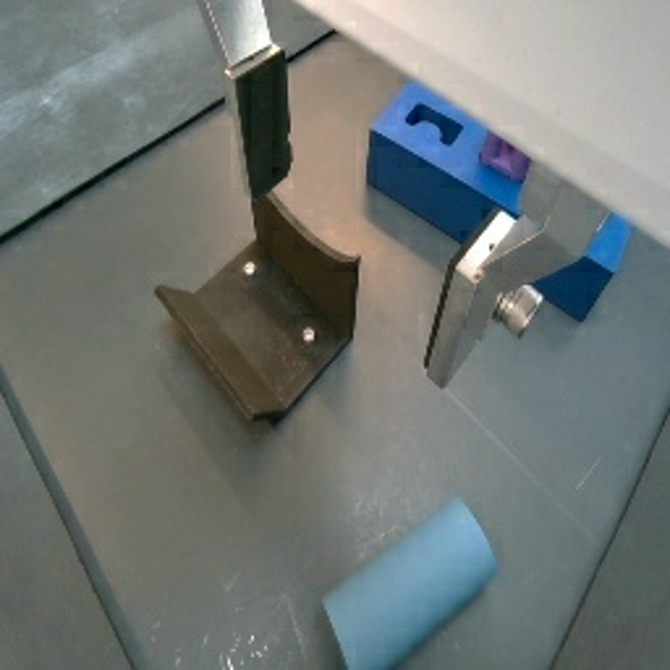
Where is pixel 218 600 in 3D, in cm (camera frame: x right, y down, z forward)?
(-6.9, 12.6, 25.6)

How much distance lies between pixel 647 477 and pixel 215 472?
0.305 m

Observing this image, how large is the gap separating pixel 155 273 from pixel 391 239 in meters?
0.221

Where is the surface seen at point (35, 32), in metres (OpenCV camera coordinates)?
(-0.283, -0.220, 0.393)

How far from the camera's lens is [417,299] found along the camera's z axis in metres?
0.362

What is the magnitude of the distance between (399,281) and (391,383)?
8.1 cm

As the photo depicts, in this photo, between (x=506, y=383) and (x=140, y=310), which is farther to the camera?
(x=140, y=310)

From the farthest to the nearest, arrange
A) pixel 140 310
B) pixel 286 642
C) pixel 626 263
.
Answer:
pixel 626 263
pixel 140 310
pixel 286 642

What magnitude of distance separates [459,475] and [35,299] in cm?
37.3

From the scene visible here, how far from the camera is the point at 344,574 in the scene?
0.264m

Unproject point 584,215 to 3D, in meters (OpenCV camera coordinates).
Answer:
(0.052, -0.018, 0.082)

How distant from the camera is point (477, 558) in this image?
0.794ft

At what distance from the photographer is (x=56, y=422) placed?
307 millimetres

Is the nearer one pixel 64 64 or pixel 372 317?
pixel 372 317

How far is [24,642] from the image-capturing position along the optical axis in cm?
21.3

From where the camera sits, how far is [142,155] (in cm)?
44.4

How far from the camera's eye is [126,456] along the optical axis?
0.297 metres

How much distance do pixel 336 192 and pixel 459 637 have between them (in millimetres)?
312

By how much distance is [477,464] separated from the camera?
297 mm

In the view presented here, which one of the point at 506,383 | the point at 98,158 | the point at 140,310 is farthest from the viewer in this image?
the point at 98,158

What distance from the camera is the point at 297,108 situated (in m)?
0.485

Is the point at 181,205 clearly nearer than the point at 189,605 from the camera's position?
No

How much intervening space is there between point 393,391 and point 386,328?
0.149 feet
